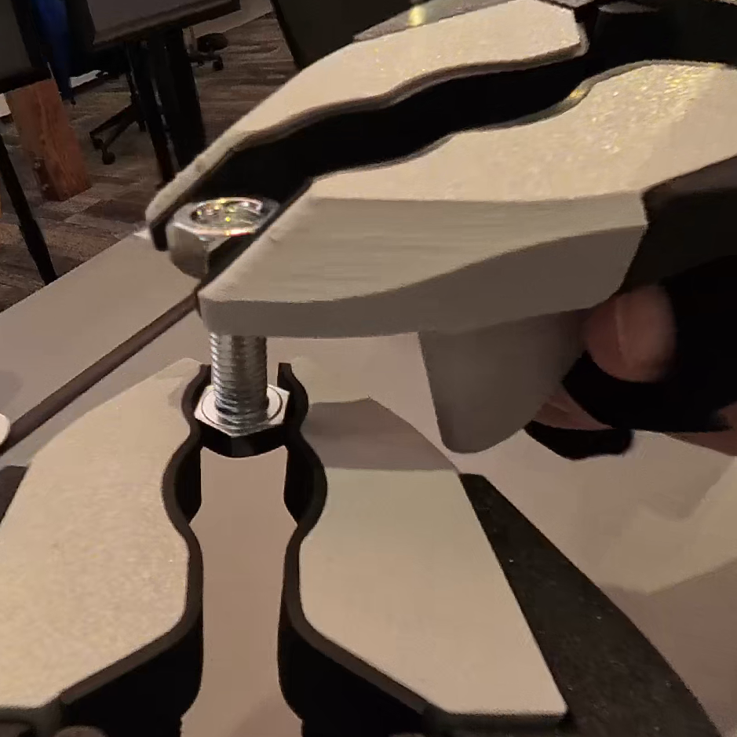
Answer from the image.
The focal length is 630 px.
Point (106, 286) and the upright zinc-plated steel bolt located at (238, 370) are fifty-two centimetres apart.
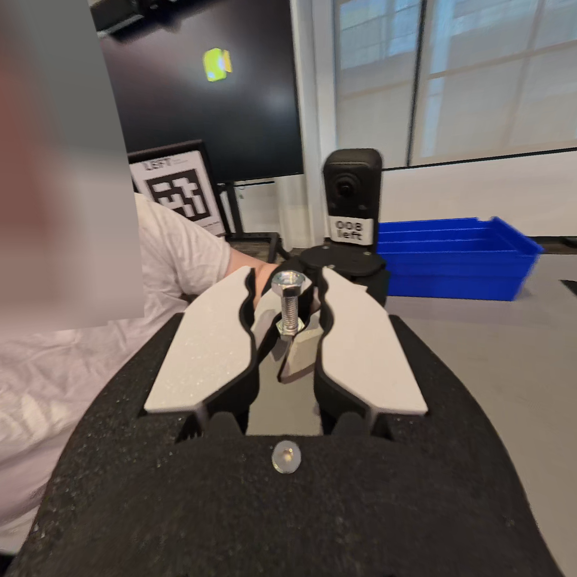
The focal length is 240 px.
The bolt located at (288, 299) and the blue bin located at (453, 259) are forty-one centimetres apart.
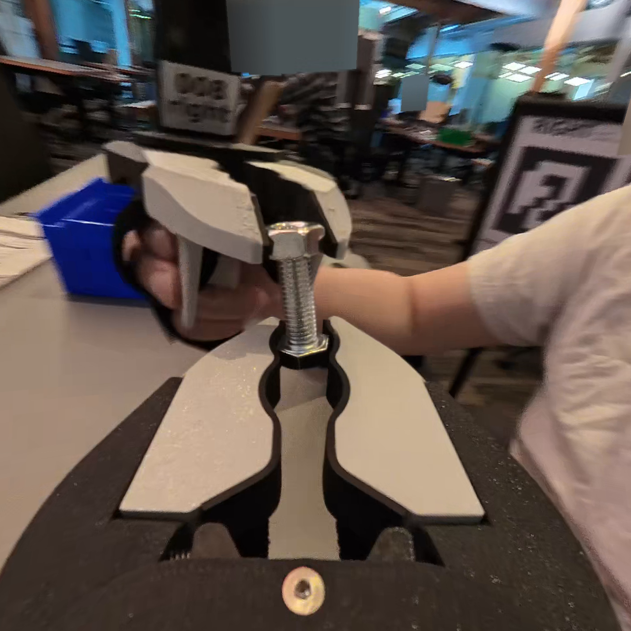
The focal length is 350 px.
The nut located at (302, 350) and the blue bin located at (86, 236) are forty-one centimetres apart.
